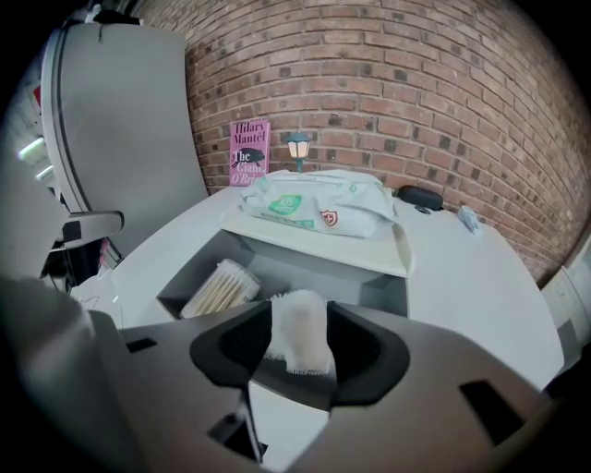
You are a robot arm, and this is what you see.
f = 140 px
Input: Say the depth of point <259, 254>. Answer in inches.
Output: 8.6 inches
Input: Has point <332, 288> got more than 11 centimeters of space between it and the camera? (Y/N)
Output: Y
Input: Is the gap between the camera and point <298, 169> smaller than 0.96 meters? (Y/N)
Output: Y
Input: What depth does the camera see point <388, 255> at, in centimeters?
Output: 12.6 centimeters
